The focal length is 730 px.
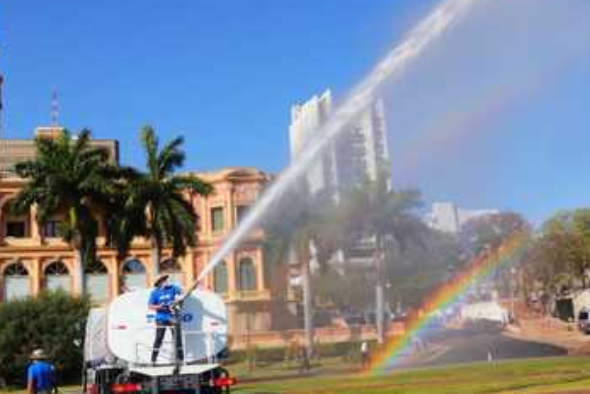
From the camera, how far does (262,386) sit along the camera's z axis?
112ft

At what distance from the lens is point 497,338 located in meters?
63.0

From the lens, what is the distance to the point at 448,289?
5849cm

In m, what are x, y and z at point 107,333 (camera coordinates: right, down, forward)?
(-3.93, 2.89, 15.55)

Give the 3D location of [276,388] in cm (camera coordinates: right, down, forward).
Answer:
(-81, 840, 3196)

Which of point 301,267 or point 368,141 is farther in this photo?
point 301,267

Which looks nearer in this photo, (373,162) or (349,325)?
(373,162)

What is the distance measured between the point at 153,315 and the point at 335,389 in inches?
537

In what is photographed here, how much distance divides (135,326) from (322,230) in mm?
42559

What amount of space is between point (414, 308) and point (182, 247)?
855 inches

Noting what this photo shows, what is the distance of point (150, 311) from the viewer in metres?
15.7

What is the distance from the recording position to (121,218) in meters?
49.2

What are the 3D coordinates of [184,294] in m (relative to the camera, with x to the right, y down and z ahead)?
(-2.38, 2.12, 15.86)

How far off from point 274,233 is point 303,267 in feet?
11.7

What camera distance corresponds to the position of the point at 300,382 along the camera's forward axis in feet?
113

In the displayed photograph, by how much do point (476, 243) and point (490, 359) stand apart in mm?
18718

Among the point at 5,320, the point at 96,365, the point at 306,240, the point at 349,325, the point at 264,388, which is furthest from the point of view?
the point at 349,325

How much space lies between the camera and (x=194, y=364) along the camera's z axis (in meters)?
15.6

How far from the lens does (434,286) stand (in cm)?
6044

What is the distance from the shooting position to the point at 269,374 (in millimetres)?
45318

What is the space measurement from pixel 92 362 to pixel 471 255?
4762 centimetres

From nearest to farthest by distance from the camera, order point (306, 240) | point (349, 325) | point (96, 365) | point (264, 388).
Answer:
point (96, 365)
point (264, 388)
point (306, 240)
point (349, 325)

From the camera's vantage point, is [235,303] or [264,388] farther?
[235,303]
